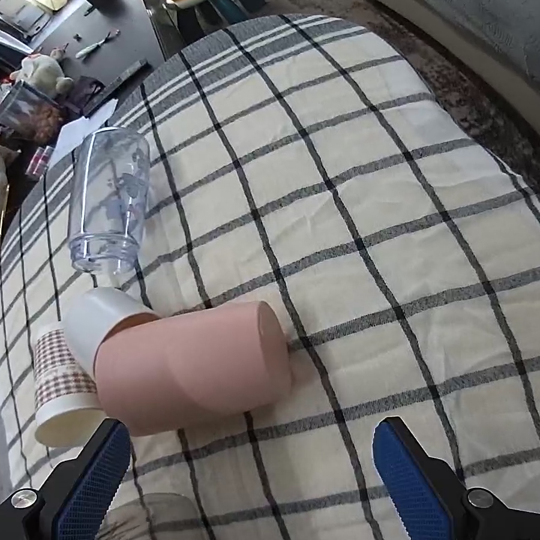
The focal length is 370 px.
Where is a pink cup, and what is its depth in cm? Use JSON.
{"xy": [191, 368], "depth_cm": 19.3}
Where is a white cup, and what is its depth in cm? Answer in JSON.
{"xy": [97, 314], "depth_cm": 23.4}
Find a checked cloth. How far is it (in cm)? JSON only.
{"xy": [431, 293], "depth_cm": 20.1}
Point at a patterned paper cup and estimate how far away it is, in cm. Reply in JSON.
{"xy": [71, 414], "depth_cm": 24.0}
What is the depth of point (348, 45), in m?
0.253
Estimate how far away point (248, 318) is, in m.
0.192
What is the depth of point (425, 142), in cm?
21.5
